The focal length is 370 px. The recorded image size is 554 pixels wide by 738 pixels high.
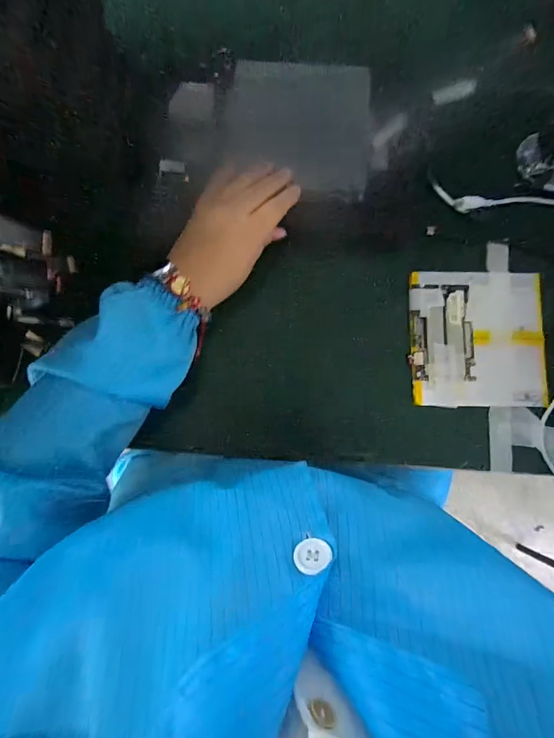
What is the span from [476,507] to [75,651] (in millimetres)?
1188

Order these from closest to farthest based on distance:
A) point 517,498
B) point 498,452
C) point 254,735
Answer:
point 254,735 < point 498,452 < point 517,498

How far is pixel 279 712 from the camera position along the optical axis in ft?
0.46

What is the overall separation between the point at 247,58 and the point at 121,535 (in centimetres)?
43.7

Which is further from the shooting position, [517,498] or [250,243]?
[517,498]

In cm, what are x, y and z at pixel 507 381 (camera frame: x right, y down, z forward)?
(21.6, 1.2, 34.8)

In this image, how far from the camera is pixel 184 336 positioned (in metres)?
0.31

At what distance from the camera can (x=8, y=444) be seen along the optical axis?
0.26 metres

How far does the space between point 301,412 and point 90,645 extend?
0.24 m

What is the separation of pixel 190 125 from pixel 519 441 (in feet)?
1.41

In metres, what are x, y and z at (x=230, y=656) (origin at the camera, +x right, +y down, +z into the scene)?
(-0.019, 0.119, 0.154)

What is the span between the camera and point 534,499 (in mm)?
1060

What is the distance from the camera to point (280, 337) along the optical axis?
1.225ft

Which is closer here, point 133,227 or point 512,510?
point 133,227

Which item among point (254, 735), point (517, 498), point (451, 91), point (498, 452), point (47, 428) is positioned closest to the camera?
point (254, 735)

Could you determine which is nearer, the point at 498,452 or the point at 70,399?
the point at 70,399

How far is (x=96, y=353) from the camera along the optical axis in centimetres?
26.2

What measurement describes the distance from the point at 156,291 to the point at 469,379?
0.945 ft

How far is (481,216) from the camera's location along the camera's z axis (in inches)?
14.39

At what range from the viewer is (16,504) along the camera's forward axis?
22.4 centimetres

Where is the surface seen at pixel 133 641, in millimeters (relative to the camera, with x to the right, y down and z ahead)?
(-63, 118, 162)

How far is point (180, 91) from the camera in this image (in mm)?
353

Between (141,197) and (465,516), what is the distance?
1165 mm
